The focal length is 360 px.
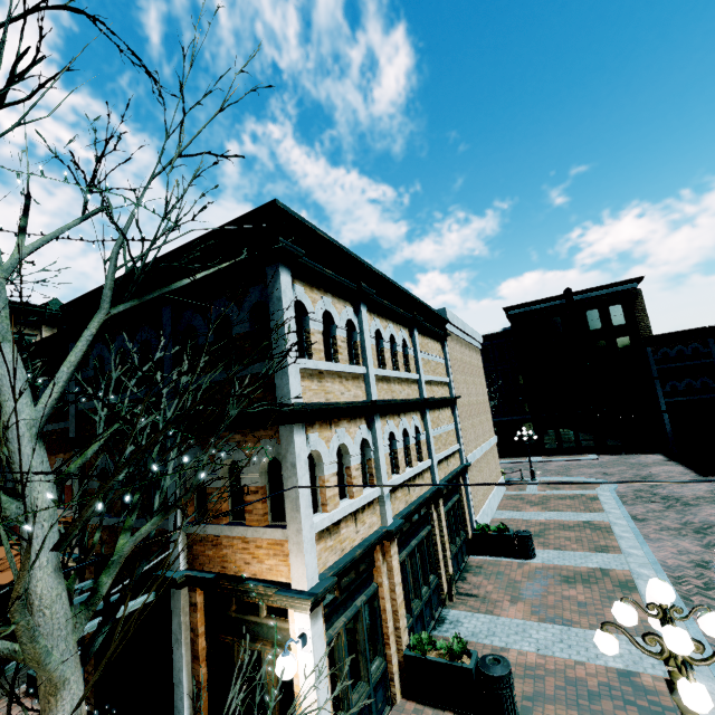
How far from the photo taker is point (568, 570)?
12055 mm

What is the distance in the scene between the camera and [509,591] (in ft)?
36.6

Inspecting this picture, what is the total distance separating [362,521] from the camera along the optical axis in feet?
24.4

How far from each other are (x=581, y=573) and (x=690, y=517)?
26.7ft

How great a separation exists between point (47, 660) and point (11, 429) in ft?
5.05

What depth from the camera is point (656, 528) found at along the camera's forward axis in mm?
14836

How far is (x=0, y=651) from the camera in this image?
2.41 metres

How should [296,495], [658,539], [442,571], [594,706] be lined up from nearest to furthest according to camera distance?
[296,495] → [594,706] → [442,571] → [658,539]

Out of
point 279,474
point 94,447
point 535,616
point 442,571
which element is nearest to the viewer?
point 94,447

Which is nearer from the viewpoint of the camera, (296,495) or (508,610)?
(296,495)

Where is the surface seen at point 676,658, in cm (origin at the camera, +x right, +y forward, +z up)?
(332, 372, -314)

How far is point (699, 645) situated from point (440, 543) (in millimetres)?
8024

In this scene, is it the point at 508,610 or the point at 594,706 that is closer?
the point at 594,706

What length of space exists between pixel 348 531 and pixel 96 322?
579 cm

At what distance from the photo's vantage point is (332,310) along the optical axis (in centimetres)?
788

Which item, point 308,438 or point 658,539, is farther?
point 658,539

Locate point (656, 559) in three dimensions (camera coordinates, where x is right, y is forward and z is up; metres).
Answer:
(10.06, 12.03, -6.79)

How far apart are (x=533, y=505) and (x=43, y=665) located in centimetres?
2172

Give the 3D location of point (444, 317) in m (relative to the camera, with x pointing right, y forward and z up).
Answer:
(3.73, 15.40, 1.71)

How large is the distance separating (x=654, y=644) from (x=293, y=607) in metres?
4.57

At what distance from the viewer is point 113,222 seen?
8.68ft

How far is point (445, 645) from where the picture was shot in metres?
7.47

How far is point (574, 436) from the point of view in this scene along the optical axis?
33281mm
